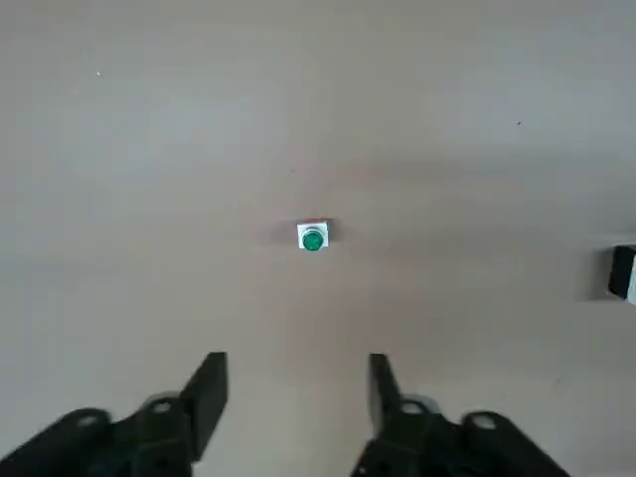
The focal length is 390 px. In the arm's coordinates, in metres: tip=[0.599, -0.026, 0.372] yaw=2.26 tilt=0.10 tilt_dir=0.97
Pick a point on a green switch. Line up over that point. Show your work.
Green switch: pixel (311, 238)
Where the gripper would land: (310, 229)
Offset right in the image ≈ 0.002 m
Offset up in the image ≈ -0.010 m
Image right, in the arm's axes = (cos(yaw), sin(yaw)) = (cos(2.26), sin(2.26)) = (-0.636, 0.772)
Image up, in the arm's axes = (-sin(yaw), cos(yaw)) = (-0.772, -0.636)
Move = offset right * image right + offset up * image up = 0.002 * (-0.636, 0.772) + (-0.010) * (-0.772, -0.636) = (0.006, 0.008) m
New position = tip + move = (0.599, -0.026) + (0.006, 0.008) = (0.605, -0.018) m
Distance to move = sqrt(0.006^2 + 0.008^2) = 0.010 m
Lined up already (within 0.02 m)? 0.010 < 0.02, so yes
